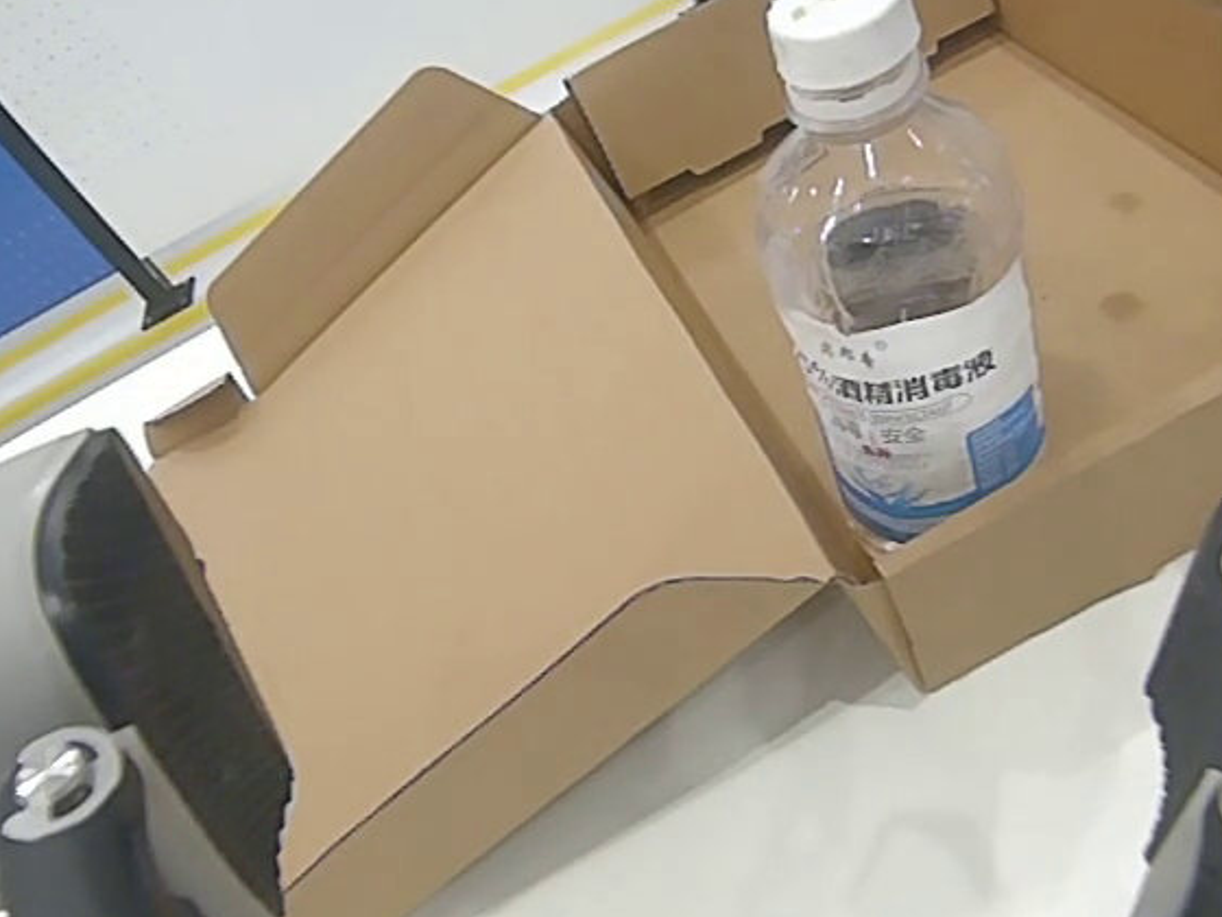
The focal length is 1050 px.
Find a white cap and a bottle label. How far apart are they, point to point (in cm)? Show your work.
White cap: at (845, 29), depth ≈ 21.0 cm
Bottle label: at (932, 413), depth ≈ 26.8 cm
Gap across the image ≈ 8.2 cm
Depth gap = 26.8 − 21.0 = 5.8 cm
Straight-line distance = √(gap across the image² + depth gap²) = √(8.2² + 5.8²) = 10.0 cm
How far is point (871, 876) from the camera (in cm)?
28.2
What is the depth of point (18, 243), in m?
2.36
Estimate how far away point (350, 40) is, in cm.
232.0
